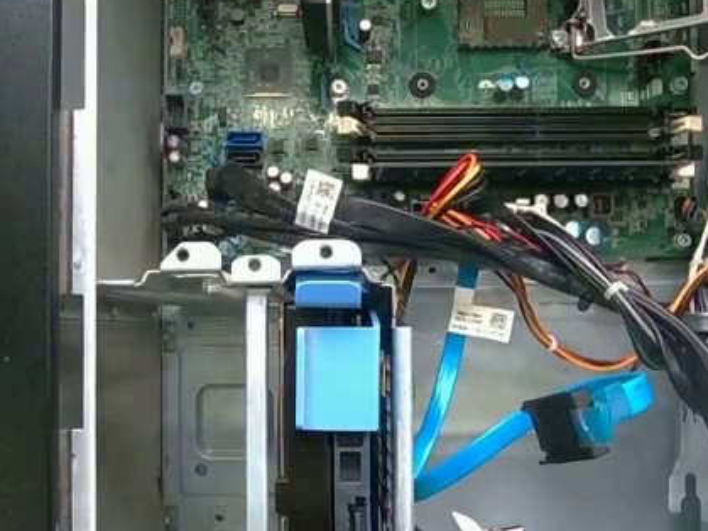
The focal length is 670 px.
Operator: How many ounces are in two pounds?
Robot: 32 ounces.
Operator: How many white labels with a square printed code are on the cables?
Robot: Two labels.
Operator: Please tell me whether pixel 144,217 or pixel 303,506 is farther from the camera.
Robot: pixel 144,217
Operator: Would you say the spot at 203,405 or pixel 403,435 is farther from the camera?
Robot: the spot at 203,405
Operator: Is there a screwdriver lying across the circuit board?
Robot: No, there is no screwdriver on the circuit board.
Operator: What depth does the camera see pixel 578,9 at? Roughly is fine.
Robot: around 32 cm
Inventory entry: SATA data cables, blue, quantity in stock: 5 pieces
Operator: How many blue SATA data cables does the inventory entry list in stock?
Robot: The entry lists 5 pieces in stock.
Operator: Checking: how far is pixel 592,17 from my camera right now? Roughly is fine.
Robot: around 32 cm
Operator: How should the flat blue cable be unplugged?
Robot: Pull gently by its connector, not the cable.
